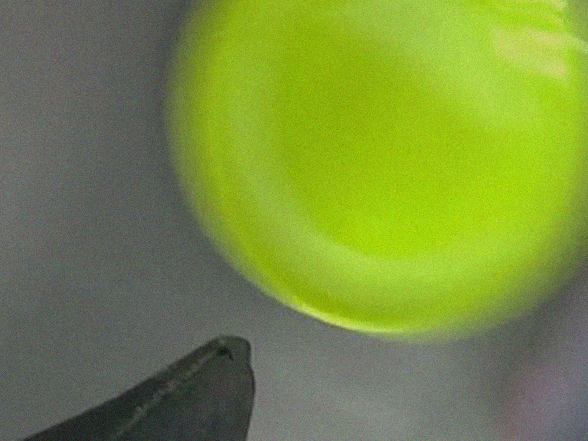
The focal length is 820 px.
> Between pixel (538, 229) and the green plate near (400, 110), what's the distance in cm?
about 7 centimeters
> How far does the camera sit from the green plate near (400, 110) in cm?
about 29 centimeters
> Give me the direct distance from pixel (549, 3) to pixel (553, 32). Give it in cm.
about 1 centimeter
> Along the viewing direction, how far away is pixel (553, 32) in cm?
about 29 centimeters
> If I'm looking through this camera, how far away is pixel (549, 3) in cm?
about 29 centimeters
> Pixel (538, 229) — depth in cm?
about 30 centimeters
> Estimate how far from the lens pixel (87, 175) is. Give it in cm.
about 29 centimeters
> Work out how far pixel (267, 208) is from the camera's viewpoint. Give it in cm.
about 29 centimeters
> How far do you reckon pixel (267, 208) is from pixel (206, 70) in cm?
about 5 centimeters
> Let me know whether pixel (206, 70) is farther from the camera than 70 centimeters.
no
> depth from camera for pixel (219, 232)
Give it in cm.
about 29 centimeters
